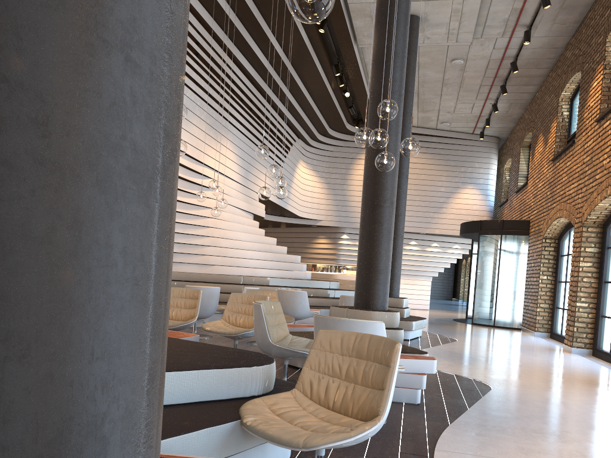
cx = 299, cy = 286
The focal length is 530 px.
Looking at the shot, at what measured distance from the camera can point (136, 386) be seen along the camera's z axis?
530 millimetres

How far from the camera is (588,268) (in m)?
8.94

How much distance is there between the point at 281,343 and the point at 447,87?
11154mm

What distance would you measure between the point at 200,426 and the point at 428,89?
13640 millimetres

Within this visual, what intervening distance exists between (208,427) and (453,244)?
17982mm

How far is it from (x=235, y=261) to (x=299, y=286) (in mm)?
1532

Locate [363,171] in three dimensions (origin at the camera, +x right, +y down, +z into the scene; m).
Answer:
(2.16, -3.88, 17.83)

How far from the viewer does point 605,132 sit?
8.19m

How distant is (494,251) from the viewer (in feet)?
44.6

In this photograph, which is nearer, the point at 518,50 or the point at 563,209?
the point at 563,209

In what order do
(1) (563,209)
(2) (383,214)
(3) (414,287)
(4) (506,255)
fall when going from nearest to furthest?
(2) (383,214)
(1) (563,209)
(4) (506,255)
(3) (414,287)

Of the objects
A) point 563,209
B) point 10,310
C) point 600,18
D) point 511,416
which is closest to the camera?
point 10,310

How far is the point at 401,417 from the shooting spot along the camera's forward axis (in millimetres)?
4040

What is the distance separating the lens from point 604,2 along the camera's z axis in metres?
8.73

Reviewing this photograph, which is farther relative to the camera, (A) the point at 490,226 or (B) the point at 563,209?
(A) the point at 490,226

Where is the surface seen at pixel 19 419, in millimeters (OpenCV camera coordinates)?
(-232, 111, 436)

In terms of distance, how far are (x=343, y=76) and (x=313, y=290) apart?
19.0 ft

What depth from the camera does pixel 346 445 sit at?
2.26 m

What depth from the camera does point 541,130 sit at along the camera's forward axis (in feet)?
41.7

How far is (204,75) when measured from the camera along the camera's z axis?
30.0ft

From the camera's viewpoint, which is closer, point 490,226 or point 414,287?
point 490,226

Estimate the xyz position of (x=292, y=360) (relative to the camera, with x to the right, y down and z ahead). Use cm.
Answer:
(-8, 83, 584)

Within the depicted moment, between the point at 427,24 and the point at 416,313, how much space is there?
30.3 ft
